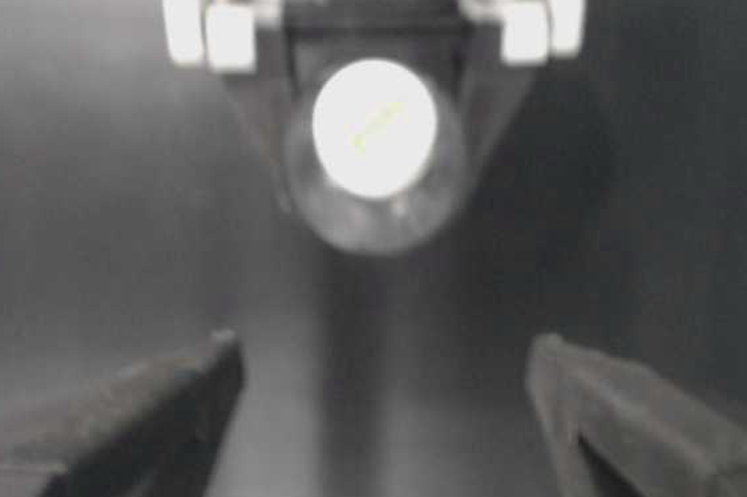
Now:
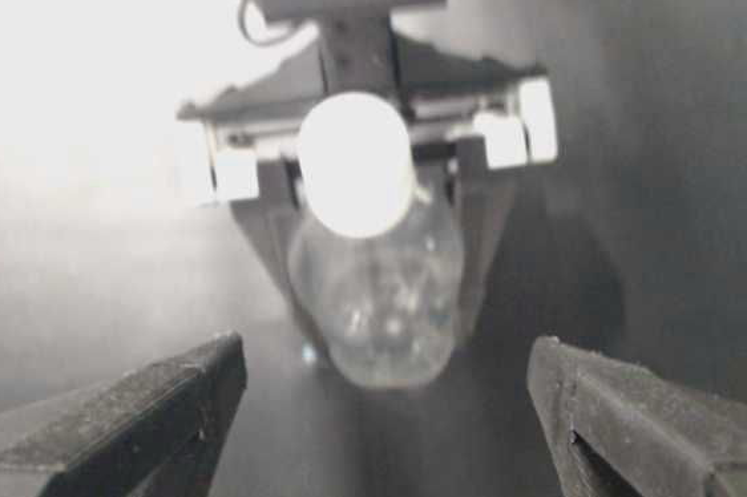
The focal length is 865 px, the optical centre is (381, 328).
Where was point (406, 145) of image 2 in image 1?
[427, 133]
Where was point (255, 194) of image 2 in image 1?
[252, 69]
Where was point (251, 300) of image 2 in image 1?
[229, 137]
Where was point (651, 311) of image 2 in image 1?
[637, 198]
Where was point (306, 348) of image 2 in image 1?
[284, 197]
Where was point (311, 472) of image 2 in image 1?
[282, 322]
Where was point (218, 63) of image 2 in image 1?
out of view
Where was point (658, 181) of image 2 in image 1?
[672, 54]
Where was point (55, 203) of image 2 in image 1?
out of view
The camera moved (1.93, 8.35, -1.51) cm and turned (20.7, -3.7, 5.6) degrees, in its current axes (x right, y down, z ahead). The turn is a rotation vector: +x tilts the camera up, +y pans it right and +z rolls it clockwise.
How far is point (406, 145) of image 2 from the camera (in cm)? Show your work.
In image 1: (427, 133)
Lens distortion: small
With the camera's turn undone = (427, 133) rotated by (-20.7, 3.7, -5.6) degrees = (479, 443)
Parallax in y = 443 − 145 = 298 px
Pixels from centre = 443 − 328 = 115 px
Depth = (focal length × move down − pixels from centre × move ahead) / parallax = (865 × 8.35 − 115 × (-1.51)) / 298 = (7222.75 − (-173.65)) / 298 = 7396.4 / 298 = 24.8 cm
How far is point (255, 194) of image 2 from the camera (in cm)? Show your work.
In image 1: (252, 69)
Lens distortion: small
With the camera's turn undone = (252, 69) rotated by (-20.7, 3.7, -5.6) degrees = (304, 400)
Parallax in y = 400 − 194 = 206 px
Pixels from centre = 400 − 328 = 72 px
Depth = (focal length × move down − pixels from centre × move ahead) / parallax = (865 × 8.35 − 72 × (-1.51)) / 206 = (7222.75 − (-108.72)) / 206 = 7331.47 / 206 = 35.6 cm
